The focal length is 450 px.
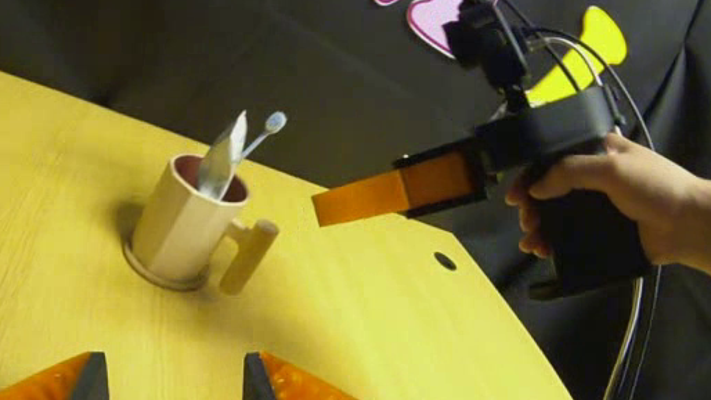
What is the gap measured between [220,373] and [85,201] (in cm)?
23.2

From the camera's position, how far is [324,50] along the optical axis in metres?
0.583

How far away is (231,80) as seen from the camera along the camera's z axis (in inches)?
22.88

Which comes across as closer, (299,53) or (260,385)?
(260,385)

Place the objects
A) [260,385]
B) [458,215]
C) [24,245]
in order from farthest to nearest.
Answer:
[458,215] > [24,245] > [260,385]

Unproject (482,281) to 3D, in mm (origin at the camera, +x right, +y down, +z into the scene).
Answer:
(274, 188, 890)

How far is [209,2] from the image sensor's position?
1.564 feet

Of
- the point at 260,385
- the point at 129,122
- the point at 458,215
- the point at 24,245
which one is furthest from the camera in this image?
the point at 458,215

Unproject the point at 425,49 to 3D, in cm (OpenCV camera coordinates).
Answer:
(11.8, -24.5, 62.9)

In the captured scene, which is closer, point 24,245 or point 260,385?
point 260,385

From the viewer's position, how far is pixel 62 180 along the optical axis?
37.3 centimetres

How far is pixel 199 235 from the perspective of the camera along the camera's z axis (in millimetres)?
347

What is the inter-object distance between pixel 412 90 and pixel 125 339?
1.857ft

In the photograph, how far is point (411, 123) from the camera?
0.727 metres

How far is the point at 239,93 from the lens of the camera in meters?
0.600

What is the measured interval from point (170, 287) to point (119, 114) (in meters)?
0.367

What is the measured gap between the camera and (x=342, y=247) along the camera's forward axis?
644 mm

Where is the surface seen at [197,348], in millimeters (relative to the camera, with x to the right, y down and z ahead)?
(-117, 137, 321)

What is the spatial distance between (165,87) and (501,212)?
772 mm

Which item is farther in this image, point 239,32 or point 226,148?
point 239,32

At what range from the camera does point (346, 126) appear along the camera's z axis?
2.289ft

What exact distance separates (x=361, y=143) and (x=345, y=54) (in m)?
0.184

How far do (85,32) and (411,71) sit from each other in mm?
474
